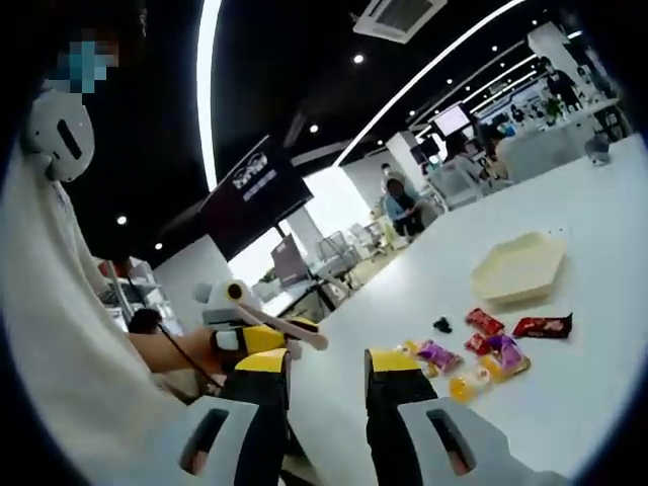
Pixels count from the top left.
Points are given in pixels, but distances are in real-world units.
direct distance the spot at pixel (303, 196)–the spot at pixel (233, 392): 0.855 metres
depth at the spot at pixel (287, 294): 1.055 metres
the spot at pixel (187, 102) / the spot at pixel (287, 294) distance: 2.183 metres
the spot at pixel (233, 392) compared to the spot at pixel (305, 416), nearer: The spot at pixel (233, 392)
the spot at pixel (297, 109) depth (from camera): 2.770 metres
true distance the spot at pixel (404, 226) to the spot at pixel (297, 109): 2.364 metres
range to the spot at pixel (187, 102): 1.457 metres
